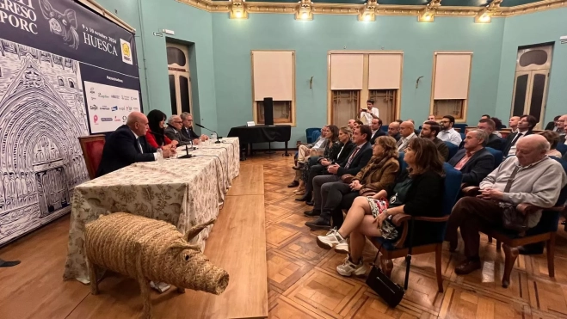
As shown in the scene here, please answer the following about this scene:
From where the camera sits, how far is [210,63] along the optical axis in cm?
688

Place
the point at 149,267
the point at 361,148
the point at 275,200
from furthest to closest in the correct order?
1. the point at 275,200
2. the point at 361,148
3. the point at 149,267

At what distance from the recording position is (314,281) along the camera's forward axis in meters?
1.90

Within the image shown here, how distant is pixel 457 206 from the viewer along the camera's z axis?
80.9 inches

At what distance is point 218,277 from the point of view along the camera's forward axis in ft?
4.06

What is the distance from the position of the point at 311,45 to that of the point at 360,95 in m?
1.94

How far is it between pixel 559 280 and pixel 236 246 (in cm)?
233

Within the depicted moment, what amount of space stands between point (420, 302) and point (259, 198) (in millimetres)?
1984

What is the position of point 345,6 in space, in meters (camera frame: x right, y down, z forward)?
(1.64, -4.04, 7.07)

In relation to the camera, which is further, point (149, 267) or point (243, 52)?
point (243, 52)

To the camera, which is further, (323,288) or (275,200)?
(275,200)

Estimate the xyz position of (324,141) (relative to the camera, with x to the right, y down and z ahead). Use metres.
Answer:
(0.65, -0.28, 4.22)

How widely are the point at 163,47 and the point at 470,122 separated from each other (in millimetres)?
8432

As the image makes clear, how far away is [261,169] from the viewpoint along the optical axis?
16.0 ft

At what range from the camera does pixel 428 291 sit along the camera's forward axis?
179cm

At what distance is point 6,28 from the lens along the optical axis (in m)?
2.13

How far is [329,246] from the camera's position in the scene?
2.13m

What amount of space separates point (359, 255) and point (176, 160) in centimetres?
177

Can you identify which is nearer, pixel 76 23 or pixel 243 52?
pixel 76 23

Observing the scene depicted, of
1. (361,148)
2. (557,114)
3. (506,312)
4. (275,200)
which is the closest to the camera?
(506,312)

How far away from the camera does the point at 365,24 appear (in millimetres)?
7250

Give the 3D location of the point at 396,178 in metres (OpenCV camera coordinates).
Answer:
(0.95, 0.16, 2.26)

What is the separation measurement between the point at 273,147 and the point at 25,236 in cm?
568
